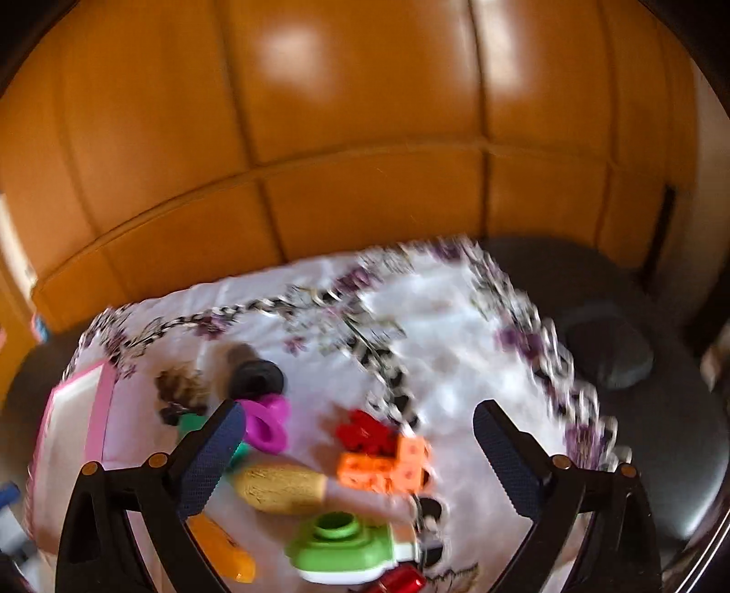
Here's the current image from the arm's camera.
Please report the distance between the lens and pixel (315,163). Along the camera's viewing axis, pixel (315,163) is 0.374 m out.
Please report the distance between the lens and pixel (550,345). Along the camera's viewing axis, pixel (550,345) is 0.246 m out.
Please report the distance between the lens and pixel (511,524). Along the camera's viewing axis, pixel (511,524) is 0.136 m out.
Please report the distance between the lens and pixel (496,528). Along the camera's viewing axis, pixel (496,528) is 0.137 m out.
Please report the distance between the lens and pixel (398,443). Along the camera's viewing axis, pixel (398,443) is 0.188 m out.
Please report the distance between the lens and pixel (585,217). Along the camera's viewing axis, pixel (585,217) is 0.455 m out.
